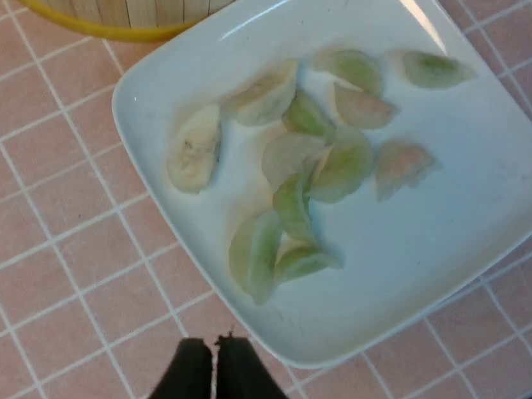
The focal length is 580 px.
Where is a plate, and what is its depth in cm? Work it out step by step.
Location: (418, 241)
Edges: (189, 254), (474, 50)
Size in pixels = √((474 − 189)² + (254 − 50)²) = 350 px
Actual size ≈ 23.8 cm
Distance = focal length × actual size / size in pixels = 580 × 23.8 / 350 = 39.4 cm
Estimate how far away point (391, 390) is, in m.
0.370
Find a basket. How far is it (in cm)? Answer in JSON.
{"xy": [116, 20], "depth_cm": 37.5}
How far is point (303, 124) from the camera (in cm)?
37.7
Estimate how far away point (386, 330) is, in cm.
35.8
